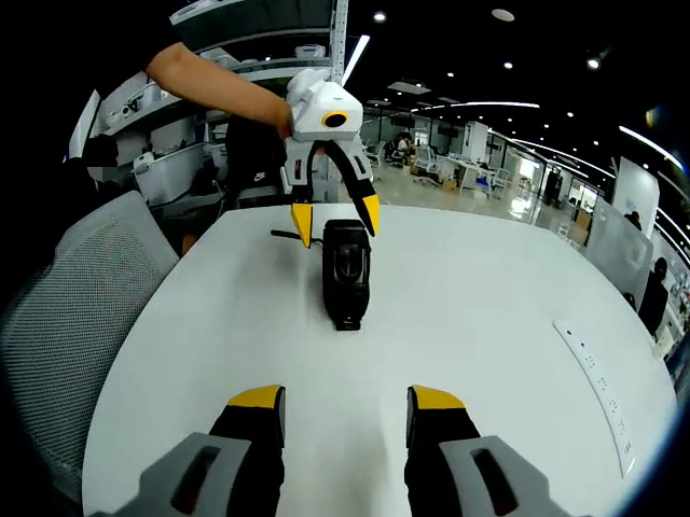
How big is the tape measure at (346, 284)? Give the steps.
Physical span ≈ 10.8 cm
Endpoints: (346, 220), (346, 330)
Span in the image = 330 - 220 = 110 px
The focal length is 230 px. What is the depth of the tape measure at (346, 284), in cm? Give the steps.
Depth = focal length * physical span / span in the image = 230 * 10.8 / 110 = 22.6 cm
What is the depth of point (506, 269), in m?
0.340
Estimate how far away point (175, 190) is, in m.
0.983
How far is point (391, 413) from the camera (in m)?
0.146
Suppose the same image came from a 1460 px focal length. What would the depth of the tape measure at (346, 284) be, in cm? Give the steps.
Depth = focal length * physical span / span in the image = 1460 * 10.8 / 110 = 143.3 cm
